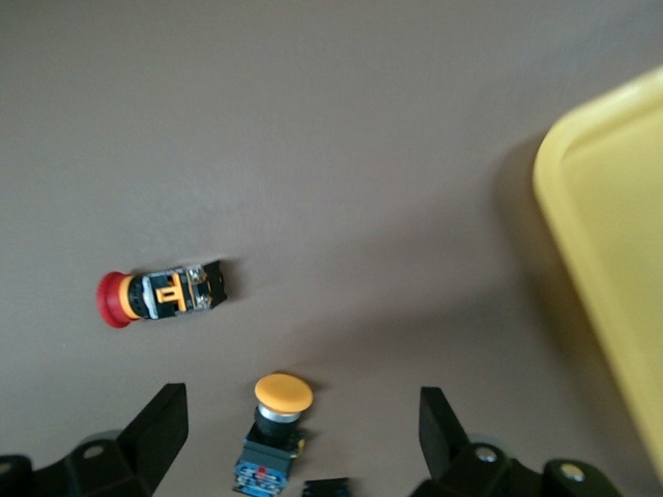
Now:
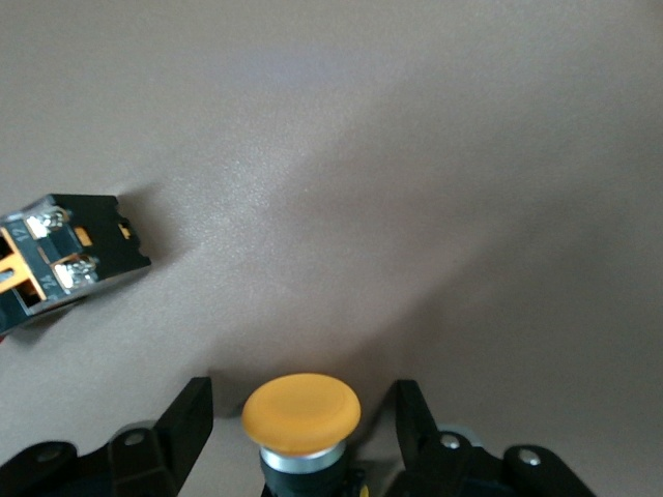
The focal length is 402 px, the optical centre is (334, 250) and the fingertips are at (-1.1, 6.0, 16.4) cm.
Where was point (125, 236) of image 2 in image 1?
[220, 282]
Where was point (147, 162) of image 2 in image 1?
[241, 247]
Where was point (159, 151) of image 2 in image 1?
[248, 244]
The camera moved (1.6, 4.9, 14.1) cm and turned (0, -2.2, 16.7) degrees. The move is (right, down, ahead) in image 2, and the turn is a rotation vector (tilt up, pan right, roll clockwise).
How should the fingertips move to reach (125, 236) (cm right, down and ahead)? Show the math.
Match in image 1: (220, 282)
Lens distortion: small
With the camera's turn undone = (220, 282) rotated by (0, 2.2, -16.7) degrees = (250, 311)
Disparity in x = 250 - 125 = 125 px
Pixels from centre = 250 - 334 = -84 px
Depth = (focal length · move right - pixels from centre · move ahead) / disparity = (402 · 1.6 - (-84) · 14.1) / 125 = (643.2 - (-1184.4)) / 125 = 1827.6 / 125 = 14.6 cm
Right of the camera = (x - centre x) · depth / focal length = (125 - 334) · 14.6 / 402 = -7.6 cm
Down from the camera = (y - centre y) · depth / focal length = (236 - 250) · 14.6 / 402 = -0.5 cm
Offset = (right, down, depth) - fingertips = (-7.6, -0.5, 14.6) - (-1.1, 6.0, 16.4) = (-6.5, -6.5, -1.8) cm
Between the fingers? no
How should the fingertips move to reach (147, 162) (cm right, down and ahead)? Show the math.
Match in image 1: (241, 247)
Lens distortion: small
With the camera's turn undone = (241, 247) rotated by (0, 2.2, -16.7) degrees = (260, 271)
Disparity in x = 260 - 147 = 113 px
Pixels from centre = 260 - 334 = -74 px
Depth = (focal length · move right - pixels from centre · move ahead) / disparity = (402 · 1.6 - (-74) · 14.1) / 113 = (643.2 - (-1043.4)) / 113 = 1686.6 / 113 = 14.9 cm
Right of the camera = (x - centre x) · depth / focal length = (147 - 334) · 14.9 / 402 = -6.9 cm
Down from the camera = (y - centre y) · depth / focal length = (162 - 250) · 14.9 / 402 = -3.3 cm
Offset = (right, down, depth) - fingertips = (-6.9, -3.3, 14.9) - (-1.1, 6.0, 16.4) = (-5.8, -9.3, -1.5) cm
Between the fingers? no
